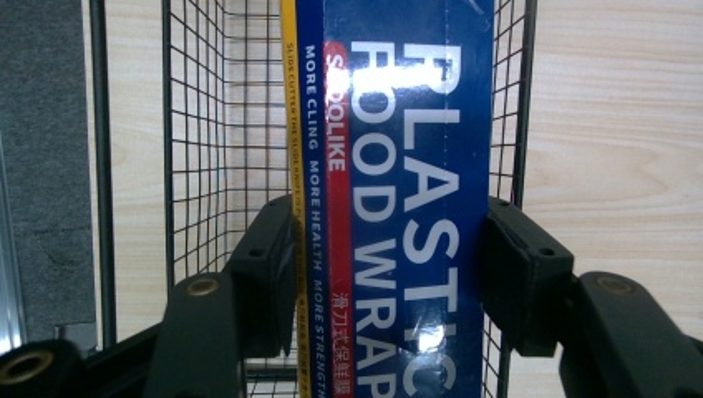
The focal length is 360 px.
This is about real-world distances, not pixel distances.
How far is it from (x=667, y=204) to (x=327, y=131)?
0.267 meters

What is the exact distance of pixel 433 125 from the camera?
82 millimetres

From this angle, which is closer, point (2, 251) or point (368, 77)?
point (368, 77)

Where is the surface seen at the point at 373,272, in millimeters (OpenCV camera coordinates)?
(5, 17, 84)

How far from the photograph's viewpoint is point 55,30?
75.4 centimetres

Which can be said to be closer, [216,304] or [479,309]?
[216,304]

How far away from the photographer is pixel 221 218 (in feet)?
0.732

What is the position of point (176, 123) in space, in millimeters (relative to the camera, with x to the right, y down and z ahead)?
(-106, -46, 217)

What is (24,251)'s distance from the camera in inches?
32.03

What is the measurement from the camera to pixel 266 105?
21.8cm

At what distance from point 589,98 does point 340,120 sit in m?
0.218

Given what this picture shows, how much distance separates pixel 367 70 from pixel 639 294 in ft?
0.225

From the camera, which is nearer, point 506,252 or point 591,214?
point 506,252

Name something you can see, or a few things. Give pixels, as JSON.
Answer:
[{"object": "wire basket", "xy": [194, 125]}]

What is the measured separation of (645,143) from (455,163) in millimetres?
225

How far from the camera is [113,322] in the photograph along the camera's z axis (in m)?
0.110

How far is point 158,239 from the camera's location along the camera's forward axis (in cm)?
22.6

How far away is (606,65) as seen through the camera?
8.87 inches
